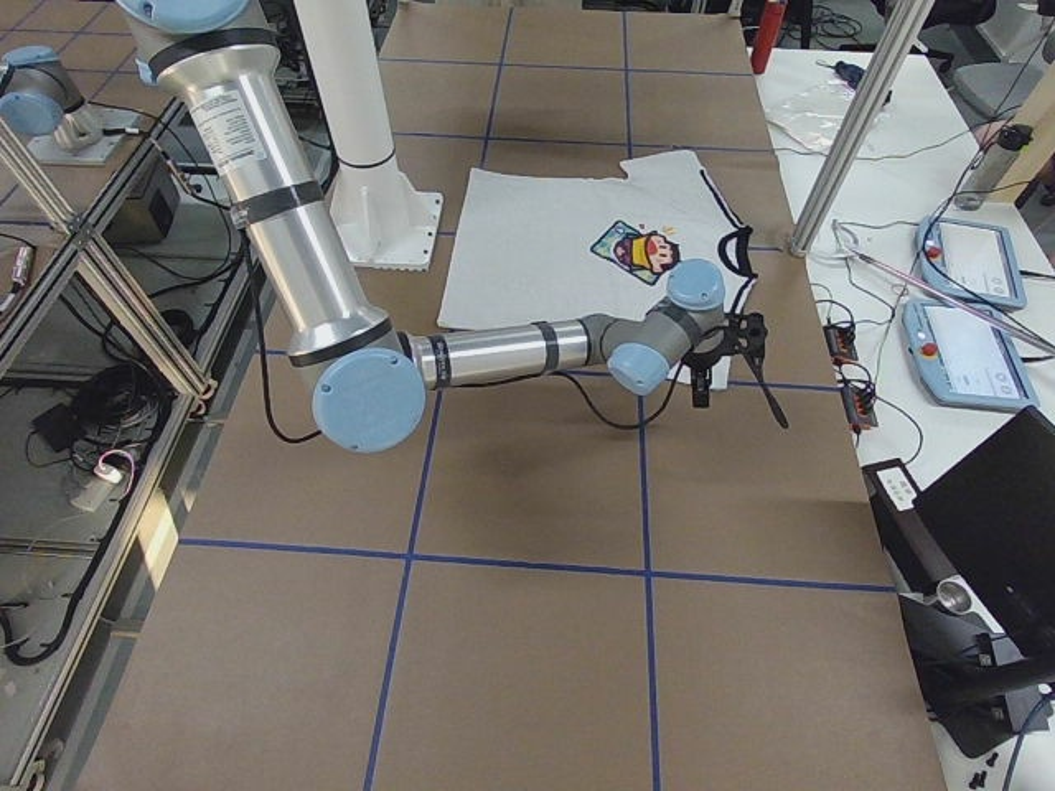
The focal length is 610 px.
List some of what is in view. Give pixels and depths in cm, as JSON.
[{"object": "red bottle", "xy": [768, 27], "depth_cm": 200.2}, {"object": "metal reacher grabber tool", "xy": [846, 241], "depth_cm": 162.1}, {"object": "aluminium frame post", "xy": [895, 33], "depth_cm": 102.8}, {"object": "grey water bottle", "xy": [998, 144], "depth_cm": 160.7}, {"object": "orange black adapter box", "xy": [839, 338], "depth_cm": 138.4}, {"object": "black monitor stand", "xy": [976, 684], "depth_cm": 90.8}]
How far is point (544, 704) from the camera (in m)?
0.897
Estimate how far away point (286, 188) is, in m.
0.586
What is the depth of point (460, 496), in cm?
108.7
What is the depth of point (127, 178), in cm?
168.9
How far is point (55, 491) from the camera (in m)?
1.874
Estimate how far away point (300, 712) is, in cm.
89.1
